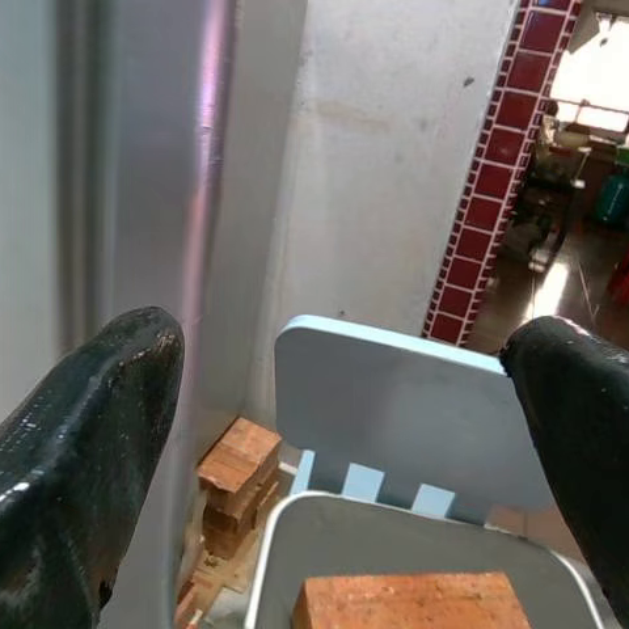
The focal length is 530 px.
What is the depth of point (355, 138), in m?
0.91
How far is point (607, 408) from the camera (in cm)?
7.3
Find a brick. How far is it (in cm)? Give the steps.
Position in the image: (413, 604)
Endpoints: (298, 600), (518, 600)
Size in pixels = 518 − 298 = 220 px
True size ≈ 20.8 cm
Distance = focal length × true size ÷ size in pixels = 530 × 20.8 ÷ 220 = 50.1 cm
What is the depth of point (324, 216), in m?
0.97
